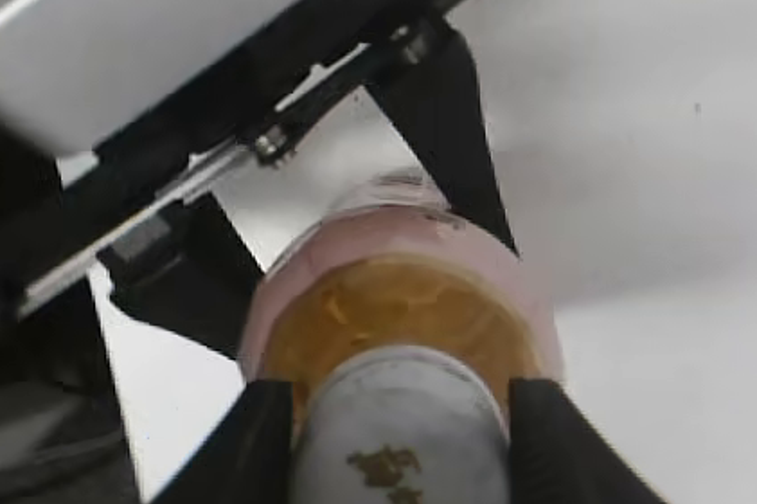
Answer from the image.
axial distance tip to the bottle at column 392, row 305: 3.1 cm
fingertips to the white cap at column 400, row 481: 1.2 cm
